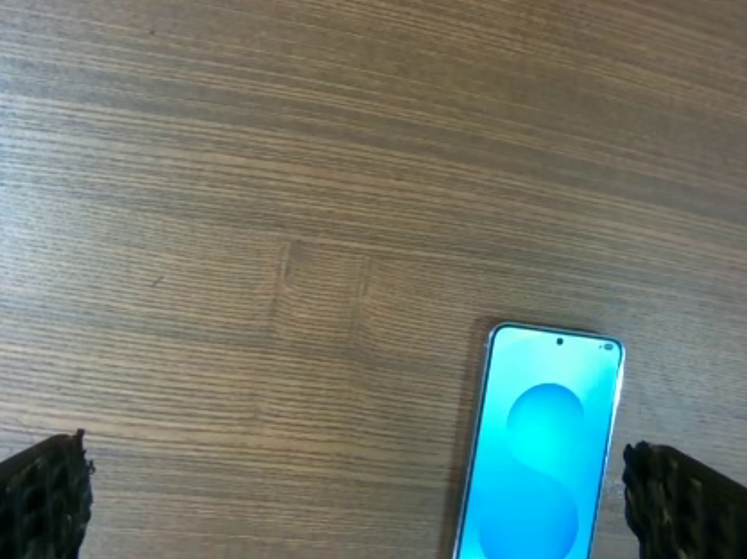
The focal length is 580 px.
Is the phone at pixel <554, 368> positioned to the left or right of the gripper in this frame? right
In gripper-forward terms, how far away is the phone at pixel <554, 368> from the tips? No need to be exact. 6 inches
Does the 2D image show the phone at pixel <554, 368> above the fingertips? yes
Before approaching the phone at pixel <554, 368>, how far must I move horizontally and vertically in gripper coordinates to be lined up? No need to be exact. 3 inches to the right, then 4 inches down
